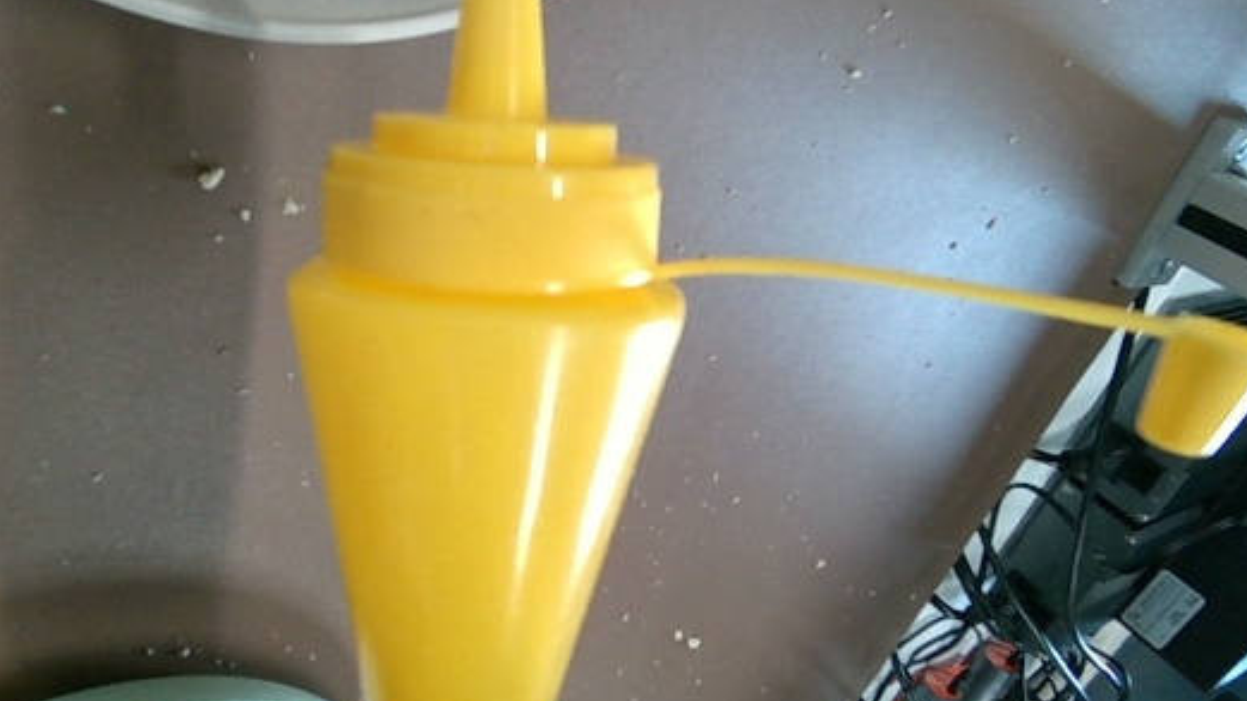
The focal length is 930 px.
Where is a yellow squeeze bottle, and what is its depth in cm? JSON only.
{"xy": [487, 326], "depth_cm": 8.5}
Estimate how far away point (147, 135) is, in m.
0.176
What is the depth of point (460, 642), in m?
0.098
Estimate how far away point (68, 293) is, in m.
0.187
